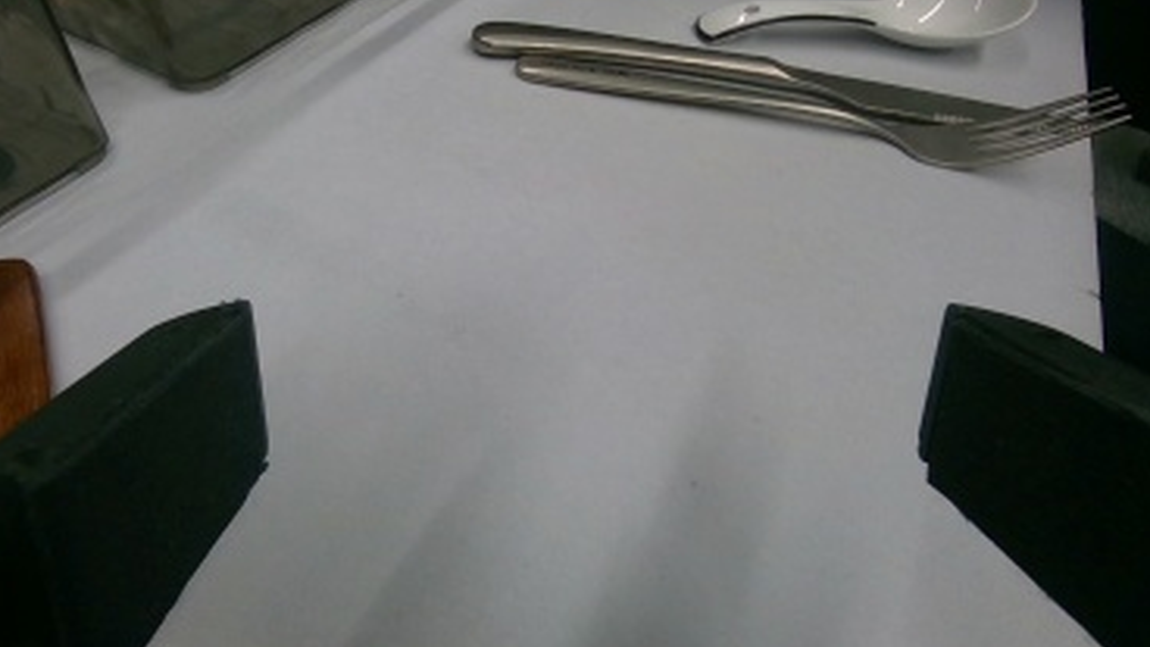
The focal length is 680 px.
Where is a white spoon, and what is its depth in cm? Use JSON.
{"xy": [951, 10], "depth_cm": 26.8}
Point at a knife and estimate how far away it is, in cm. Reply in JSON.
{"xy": [501, 39], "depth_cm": 24.1}
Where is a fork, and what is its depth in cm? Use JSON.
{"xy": [1001, 139], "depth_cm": 22.7}
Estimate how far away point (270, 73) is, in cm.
22.5
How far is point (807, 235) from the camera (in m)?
0.199
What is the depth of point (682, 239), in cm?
19.3
